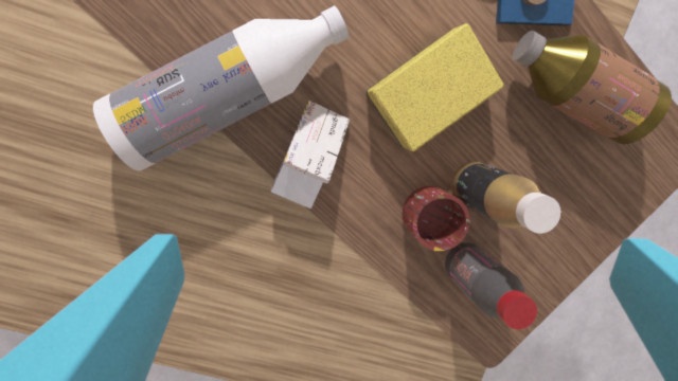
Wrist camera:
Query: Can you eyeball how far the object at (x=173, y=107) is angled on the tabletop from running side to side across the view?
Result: 27 degrees
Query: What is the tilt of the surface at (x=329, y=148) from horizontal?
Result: 37 degrees
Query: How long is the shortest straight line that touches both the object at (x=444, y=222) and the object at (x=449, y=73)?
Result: 4.6 centimetres
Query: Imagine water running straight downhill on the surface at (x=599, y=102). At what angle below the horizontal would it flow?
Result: 33 degrees
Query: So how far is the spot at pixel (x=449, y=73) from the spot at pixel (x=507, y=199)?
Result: 13.1 centimetres
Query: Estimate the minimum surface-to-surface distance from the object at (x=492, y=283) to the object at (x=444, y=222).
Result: 2.2 centimetres
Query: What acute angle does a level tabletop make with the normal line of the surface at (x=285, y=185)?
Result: 90 degrees
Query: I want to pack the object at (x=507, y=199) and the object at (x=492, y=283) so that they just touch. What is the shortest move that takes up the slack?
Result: 4.4 centimetres
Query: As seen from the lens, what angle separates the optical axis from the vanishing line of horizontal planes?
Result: 77 degrees
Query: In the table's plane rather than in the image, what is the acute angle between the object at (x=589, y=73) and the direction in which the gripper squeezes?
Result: 27 degrees
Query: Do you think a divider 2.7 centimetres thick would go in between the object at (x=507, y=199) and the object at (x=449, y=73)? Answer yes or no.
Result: yes
